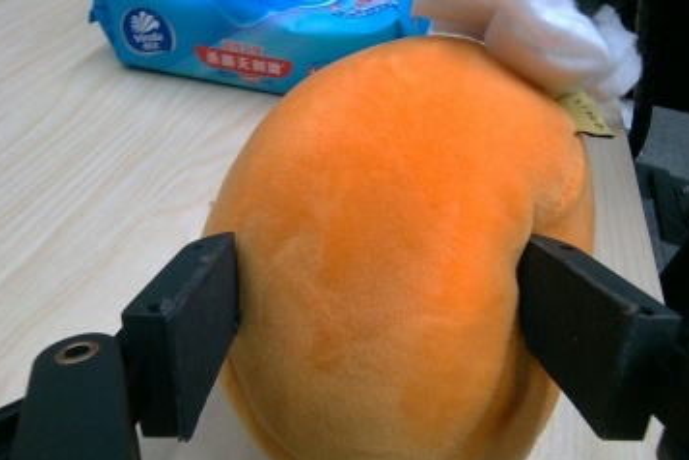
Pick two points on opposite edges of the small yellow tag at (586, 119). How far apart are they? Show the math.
True size ≈ 1.1 cm
Edge pixels: (570, 93), (596, 136)
Size in pixels = √((596 − 570)² + (136 − 93)²) = 50 px
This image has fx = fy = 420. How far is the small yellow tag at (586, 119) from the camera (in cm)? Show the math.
Depth = focal length × true size / size in pixels = 420 × 1.1 / 50 = 9.2 cm
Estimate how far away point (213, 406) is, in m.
0.155
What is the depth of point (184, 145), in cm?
24.3
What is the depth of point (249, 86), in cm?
27.4
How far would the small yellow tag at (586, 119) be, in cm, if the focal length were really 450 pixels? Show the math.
Depth = focal length × true size / size in pixels = 450 × 1.1 / 50 = 9.9 cm
